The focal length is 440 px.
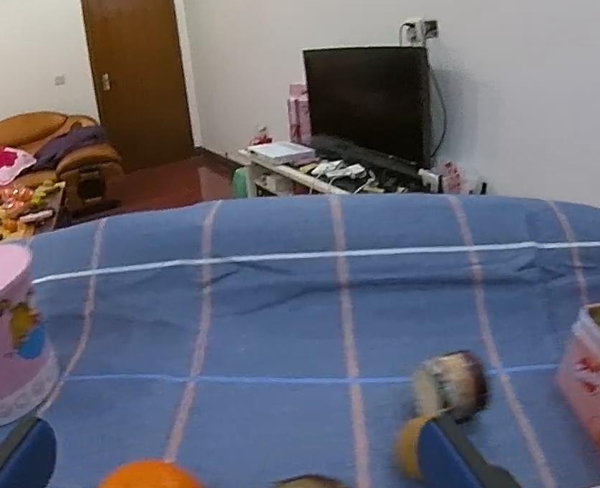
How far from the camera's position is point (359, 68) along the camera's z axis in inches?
66.51

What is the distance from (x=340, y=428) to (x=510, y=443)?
89 mm

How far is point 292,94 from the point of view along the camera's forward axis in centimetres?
230.6

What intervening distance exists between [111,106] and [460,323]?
13.759 feet

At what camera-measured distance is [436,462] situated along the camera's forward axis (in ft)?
0.308

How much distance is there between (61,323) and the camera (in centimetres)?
28.2

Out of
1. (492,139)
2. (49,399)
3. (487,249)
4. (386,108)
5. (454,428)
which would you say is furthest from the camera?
(386,108)

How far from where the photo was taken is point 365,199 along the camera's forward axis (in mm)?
320

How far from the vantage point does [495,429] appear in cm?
19.4

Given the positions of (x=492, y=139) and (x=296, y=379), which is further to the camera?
(x=492, y=139)

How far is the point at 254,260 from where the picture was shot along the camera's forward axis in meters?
0.293

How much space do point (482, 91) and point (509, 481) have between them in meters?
1.551

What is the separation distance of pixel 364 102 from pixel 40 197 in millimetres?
1510

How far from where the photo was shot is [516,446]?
0.600ft

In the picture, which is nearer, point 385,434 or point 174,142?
point 385,434

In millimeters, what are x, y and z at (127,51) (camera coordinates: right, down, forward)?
(-1563, -1881, 3673)

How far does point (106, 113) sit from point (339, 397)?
4.192 metres

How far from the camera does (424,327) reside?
10.38 inches

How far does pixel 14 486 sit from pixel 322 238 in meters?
0.247

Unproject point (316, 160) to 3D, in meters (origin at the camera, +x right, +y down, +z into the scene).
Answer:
(0.080, -0.387, 2.026)

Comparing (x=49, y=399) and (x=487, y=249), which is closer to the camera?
(x=49, y=399)

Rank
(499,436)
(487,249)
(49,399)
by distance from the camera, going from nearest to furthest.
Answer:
(499,436) < (49,399) < (487,249)

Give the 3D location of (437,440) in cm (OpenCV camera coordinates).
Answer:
(3.5, 4.6, 9.6)
